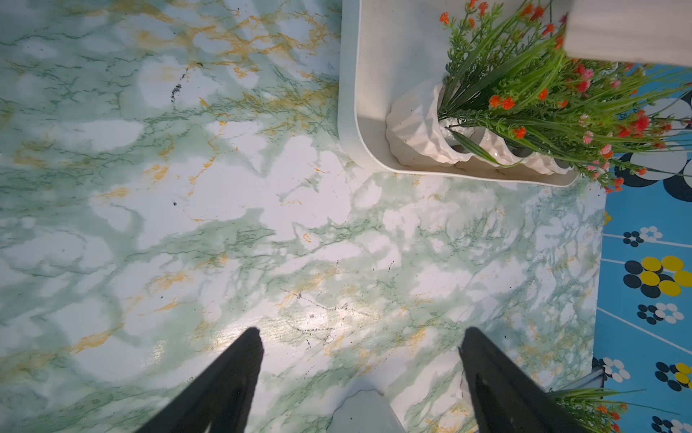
(1) Compared to the potted gypsophila located at x=582, y=104, does the ribbed white pot located at x=421, y=141 lie to the left or the right in this wrist-camera image?
Solution: Left
(2) In which vertical direction within the image would the gripper move away from the potted gypsophila located at x=582, y=104?
Solution: Down
(3) Based on this camera view, which vertical direction (down or up) decreases the gripper's distance from the ribbed white pot located at x=421, y=141?
Solution: Up
